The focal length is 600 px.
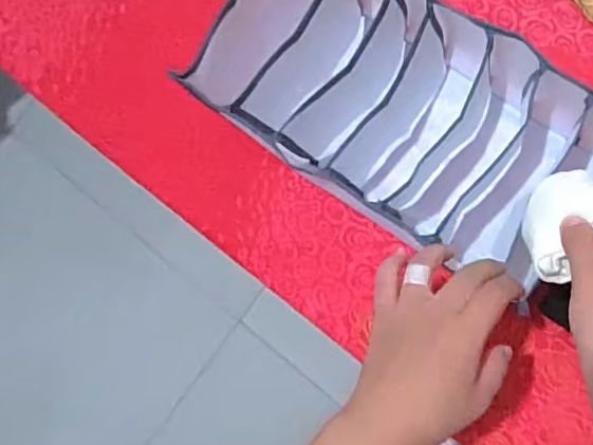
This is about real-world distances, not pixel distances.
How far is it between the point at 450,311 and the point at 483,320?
22 millimetres

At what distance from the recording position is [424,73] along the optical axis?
0.554 metres

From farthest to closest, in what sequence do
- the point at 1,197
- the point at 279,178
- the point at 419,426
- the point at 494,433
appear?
1. the point at 1,197
2. the point at 279,178
3. the point at 494,433
4. the point at 419,426

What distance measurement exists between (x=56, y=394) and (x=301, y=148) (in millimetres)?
1226

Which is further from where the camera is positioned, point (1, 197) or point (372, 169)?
point (1, 197)

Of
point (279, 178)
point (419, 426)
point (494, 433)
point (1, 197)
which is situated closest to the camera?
point (419, 426)

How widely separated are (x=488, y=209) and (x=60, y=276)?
46.21 inches

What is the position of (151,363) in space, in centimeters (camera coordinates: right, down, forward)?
(-30.0, 31.3, 151.9)

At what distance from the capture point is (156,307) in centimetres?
149.8

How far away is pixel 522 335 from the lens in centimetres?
53.1

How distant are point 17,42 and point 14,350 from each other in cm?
99.8

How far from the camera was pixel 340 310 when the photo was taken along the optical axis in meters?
0.595

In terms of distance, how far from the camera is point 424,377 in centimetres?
36.4

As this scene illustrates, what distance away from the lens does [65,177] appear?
55.08 inches

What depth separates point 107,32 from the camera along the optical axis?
2.301 feet

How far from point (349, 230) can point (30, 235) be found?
1.056 metres

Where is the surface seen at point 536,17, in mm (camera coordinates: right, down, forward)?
(237, -204, 546)

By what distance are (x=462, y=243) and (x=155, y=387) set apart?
112.2cm

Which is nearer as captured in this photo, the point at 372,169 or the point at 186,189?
the point at 372,169

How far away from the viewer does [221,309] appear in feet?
4.968

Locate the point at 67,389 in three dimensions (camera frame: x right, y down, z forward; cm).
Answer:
(-47.8, 36.6, 155.5)

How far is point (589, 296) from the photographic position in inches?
12.55
